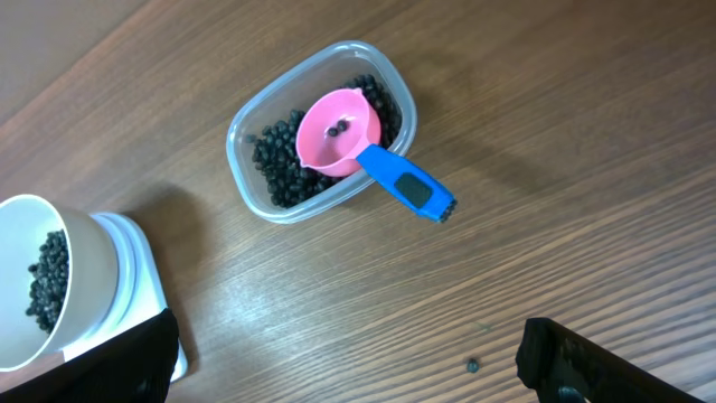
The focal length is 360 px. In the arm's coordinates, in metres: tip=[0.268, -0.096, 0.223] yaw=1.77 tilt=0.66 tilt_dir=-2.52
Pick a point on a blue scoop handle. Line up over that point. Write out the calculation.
Blue scoop handle: at (406, 180)
Spot straight below the gripper: (436, 282)
Gap right in the image ≈ -0.009 m
Gap up in the image ≈ 0.072 m
Image right, in the arm's axes = (cos(yaw), sin(yaw)) = (cos(1.77), sin(1.77)) = (-0.198, 0.980)
Image up, in the arm's axes = (-sin(yaw), cos(yaw)) = (-0.980, -0.198)
Move = gap right · image right + gap up · image up = -0.009 · (-0.198, 0.980) + 0.072 · (-0.980, -0.198) = (-0.069, -0.023) m
Goal = tip + move = (0.268, -0.096) + (-0.069, -0.023) = (0.199, -0.119) m
Length of the move = √((-0.069)² + (-0.023)²) = 0.073 m
Lined up to begin with (within 0.02 m)? 0.073 ≥ 0.02, so no
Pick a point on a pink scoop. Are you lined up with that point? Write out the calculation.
Pink scoop: at (329, 152)
Spot straight below the gripper: (436, 282)
Gap right in the image ≈ -0.089 m
Gap up in the image ≈ 0.115 m
Image right, in the arm's axes = (cos(yaw), sin(yaw)) = (cos(1.77), sin(1.77)) = (-0.198, 0.980)
Image up, in the arm's axes = (-sin(yaw), cos(yaw)) = (-0.980, -0.198)
Move = gap right · image right + gap up · image up = -0.089 · (-0.198, 0.980) + 0.115 · (-0.980, -0.198) = (-0.095, -0.110) m
Goal = tip + move = (0.268, -0.096) + (-0.095, -0.110) = (0.173, -0.206) m
Length of the move = √((-0.095)² + (-0.110)²) = 0.145 m
Lined up (within 0.02 m)? 0.145 ≥ 0.02, so no
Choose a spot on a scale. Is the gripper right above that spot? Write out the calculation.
Scale: at (140, 301)
Spot straight below the gripper: (436, 282)
Gap right in the image ≈ -0.315 m
Gap up in the image ≈ -0.028 m
Image right, in the arm's axes = (cos(yaw), sin(yaw)) = (cos(1.77), sin(1.77)) = (-0.198, 0.980)
Image up, in the arm's axes = (-sin(yaw), cos(yaw)) = (-0.980, -0.198)
Move = gap right · image right + gap up · image up = -0.315 · (-0.198, 0.980) + (-0.028) · (-0.980, -0.198) = (0.090, -0.303) m
Goal = tip + move = (0.268, -0.096) + (0.090, -0.303) = (0.358, -0.399) m
Length of the move = √(0.090² + (-0.303)²) = 0.316 m
Lined up (within 0.02 m)? 0.316 ≥ 0.02, so no
